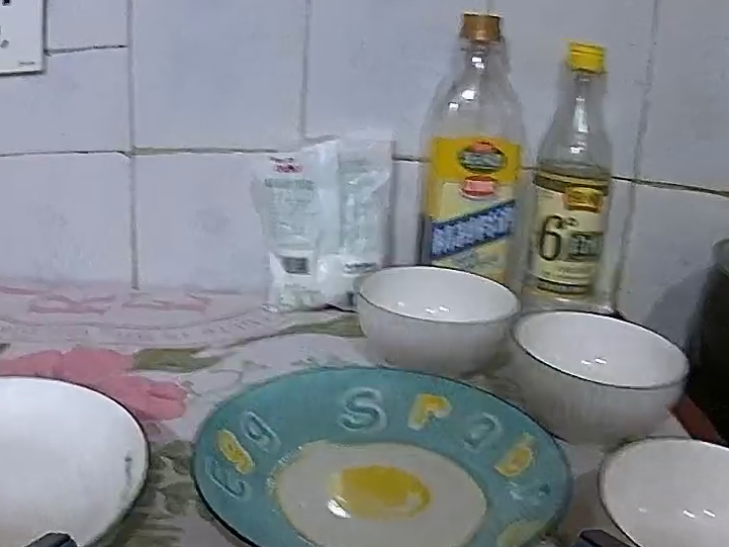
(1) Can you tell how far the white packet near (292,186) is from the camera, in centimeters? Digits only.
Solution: 61.3
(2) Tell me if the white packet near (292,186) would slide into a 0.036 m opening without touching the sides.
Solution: no
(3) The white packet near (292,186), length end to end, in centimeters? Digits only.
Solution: 13.3
